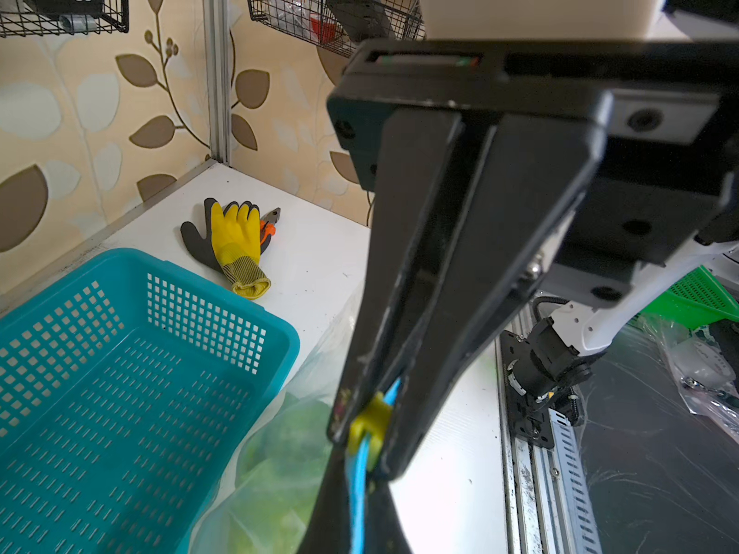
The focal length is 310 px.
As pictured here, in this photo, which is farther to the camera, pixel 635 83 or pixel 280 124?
pixel 280 124

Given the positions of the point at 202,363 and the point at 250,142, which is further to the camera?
the point at 250,142

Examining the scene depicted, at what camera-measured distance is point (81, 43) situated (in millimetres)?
396

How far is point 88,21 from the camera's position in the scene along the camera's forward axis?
25.0 cm

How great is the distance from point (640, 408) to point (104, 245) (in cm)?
99.1

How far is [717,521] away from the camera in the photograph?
1.640 feet

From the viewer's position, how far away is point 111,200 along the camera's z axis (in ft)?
1.686

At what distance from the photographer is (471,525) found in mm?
390

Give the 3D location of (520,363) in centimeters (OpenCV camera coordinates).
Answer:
(25.3, 13.7, 53.3)

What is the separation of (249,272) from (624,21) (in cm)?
50.0

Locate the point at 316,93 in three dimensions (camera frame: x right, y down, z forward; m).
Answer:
(-0.115, -0.367, 0.652)

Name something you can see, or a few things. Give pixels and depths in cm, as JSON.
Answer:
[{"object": "teal slotted basket", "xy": [81, 383], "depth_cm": 35.0}, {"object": "yellow glove", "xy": [234, 240], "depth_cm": 53.0}, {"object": "yellow slider", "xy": [366, 424], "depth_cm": 7.9}]

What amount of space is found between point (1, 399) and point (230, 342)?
21.0 centimetres

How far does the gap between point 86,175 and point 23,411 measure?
329 millimetres

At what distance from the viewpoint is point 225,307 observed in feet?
1.219

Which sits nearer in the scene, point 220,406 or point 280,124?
point 220,406

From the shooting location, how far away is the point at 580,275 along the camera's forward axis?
0.346 ft

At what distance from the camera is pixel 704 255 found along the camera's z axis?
317 millimetres
